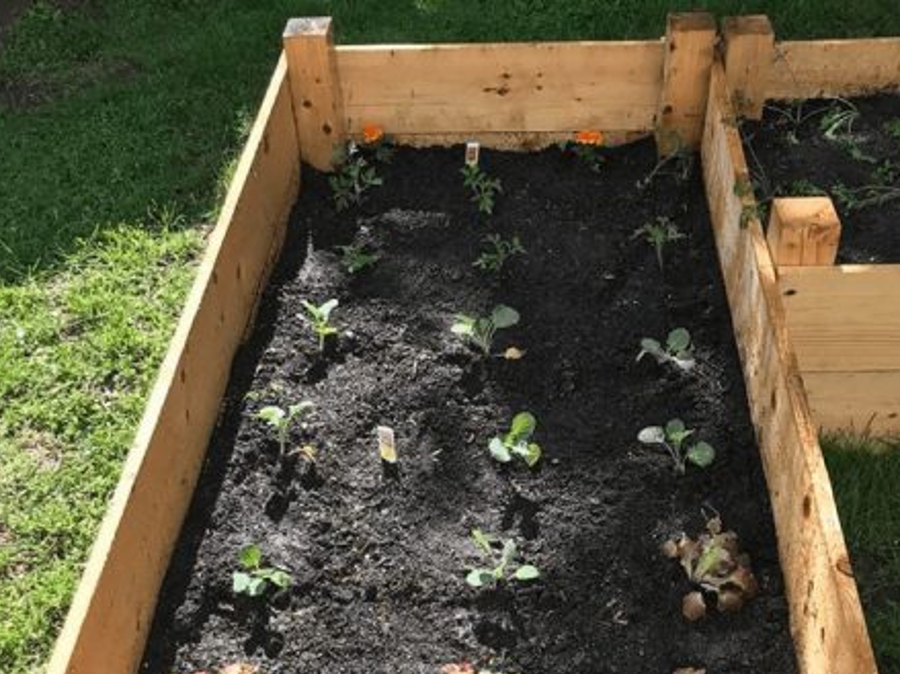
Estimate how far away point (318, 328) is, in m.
3.047
